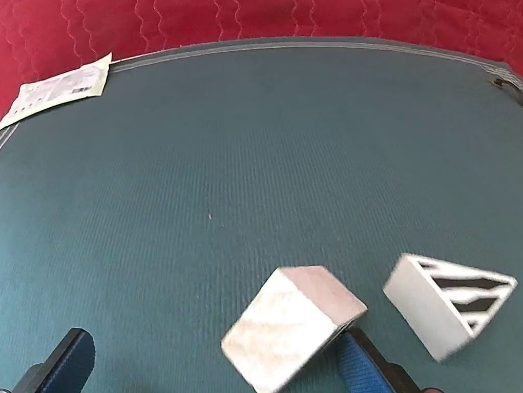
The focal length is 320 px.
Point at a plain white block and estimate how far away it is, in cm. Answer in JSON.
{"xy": [299, 310], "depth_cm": 10.1}
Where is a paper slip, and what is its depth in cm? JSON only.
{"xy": [83, 82], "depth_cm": 30.4}
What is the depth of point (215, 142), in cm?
20.5
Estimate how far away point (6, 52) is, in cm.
32.6
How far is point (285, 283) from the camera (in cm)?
10.7
